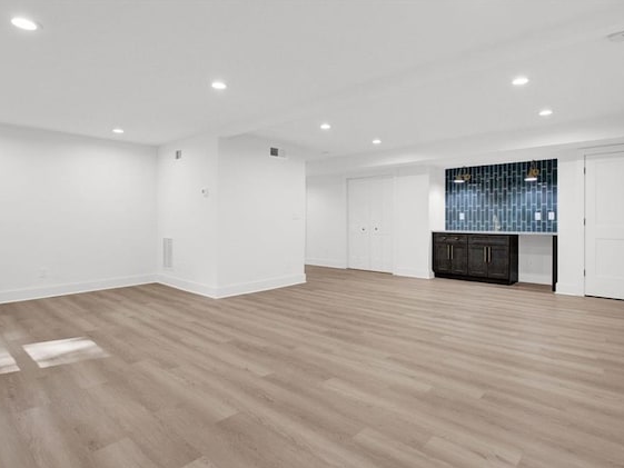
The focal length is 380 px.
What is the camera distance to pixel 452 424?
2.07 m

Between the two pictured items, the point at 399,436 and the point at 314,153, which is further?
the point at 314,153

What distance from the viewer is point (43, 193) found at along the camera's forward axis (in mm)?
5874

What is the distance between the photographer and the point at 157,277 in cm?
704

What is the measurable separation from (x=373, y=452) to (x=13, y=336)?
388 cm

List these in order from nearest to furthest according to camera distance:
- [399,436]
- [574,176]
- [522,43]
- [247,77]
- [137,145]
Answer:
[399,436] < [522,43] < [247,77] < [574,176] < [137,145]

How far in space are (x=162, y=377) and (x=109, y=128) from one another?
4.34 metres

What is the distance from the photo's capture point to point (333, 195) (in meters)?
9.25

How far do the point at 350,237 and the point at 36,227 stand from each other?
6010 millimetres

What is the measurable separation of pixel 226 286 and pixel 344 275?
3013mm

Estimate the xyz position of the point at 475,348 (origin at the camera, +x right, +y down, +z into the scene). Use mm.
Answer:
(1463, 1023, 3289)

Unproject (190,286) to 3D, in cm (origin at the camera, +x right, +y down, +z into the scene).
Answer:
(-196, 85, 619)

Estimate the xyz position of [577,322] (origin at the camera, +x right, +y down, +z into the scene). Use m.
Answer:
(2.99, 1.00, 4.09)

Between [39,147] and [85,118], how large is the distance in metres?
1.28

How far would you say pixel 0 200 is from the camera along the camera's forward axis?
5509 millimetres

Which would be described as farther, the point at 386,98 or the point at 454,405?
the point at 386,98

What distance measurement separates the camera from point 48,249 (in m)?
5.93

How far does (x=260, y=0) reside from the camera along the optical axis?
7.86ft

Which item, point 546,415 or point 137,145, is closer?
point 546,415

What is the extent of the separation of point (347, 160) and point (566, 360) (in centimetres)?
582

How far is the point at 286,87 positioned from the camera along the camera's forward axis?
154 inches

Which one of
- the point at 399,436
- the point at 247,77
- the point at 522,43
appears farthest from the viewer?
the point at 247,77

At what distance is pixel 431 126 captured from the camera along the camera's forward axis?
17.8 ft
